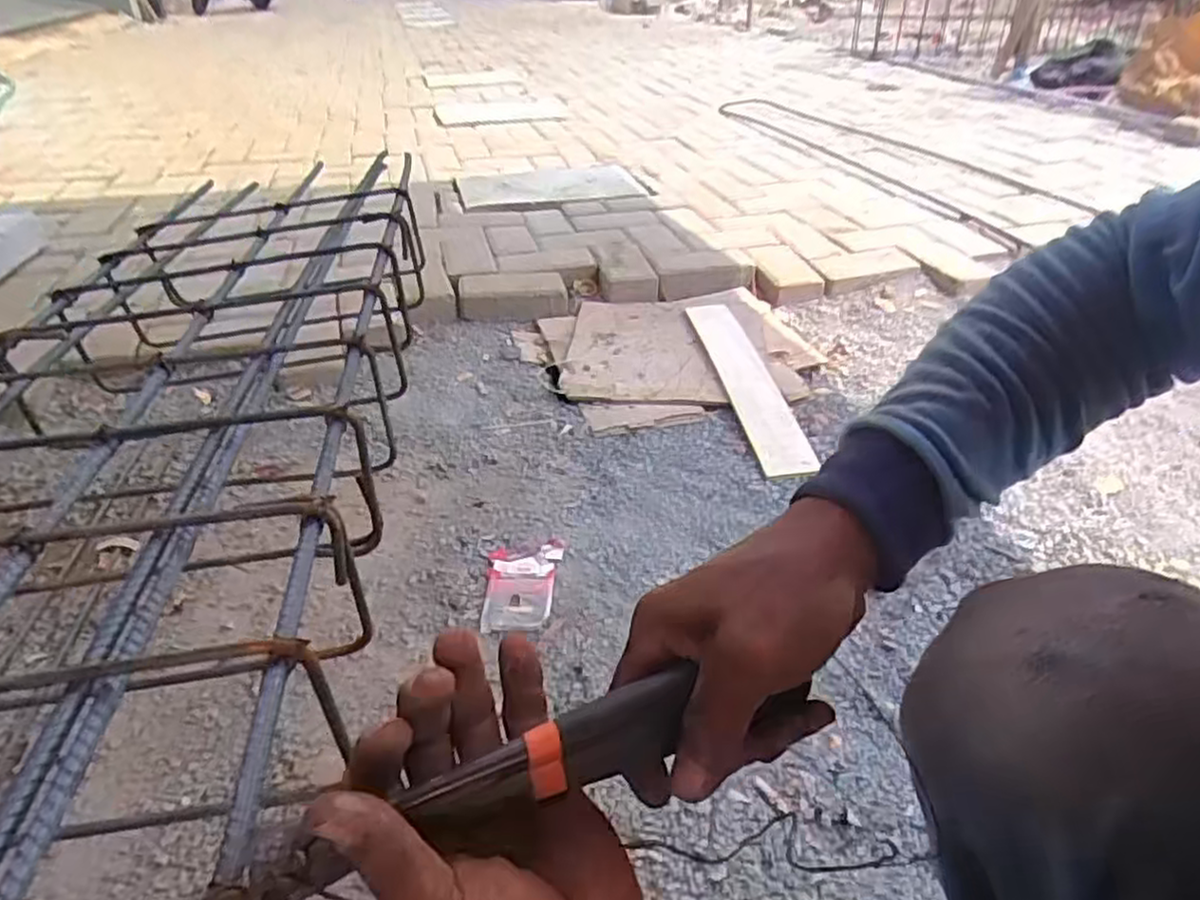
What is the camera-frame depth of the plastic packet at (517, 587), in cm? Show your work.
Edge pixels: (540, 546), (540, 629)
Physical size parallel to the image plane: about 9.6 cm
Size in pixels = 629 - 546 = 83 px
Focal length: about 750 px
Distance = focal length * physical size / size in pixels = 750 * 9.6 / 83 = 86.7 cm
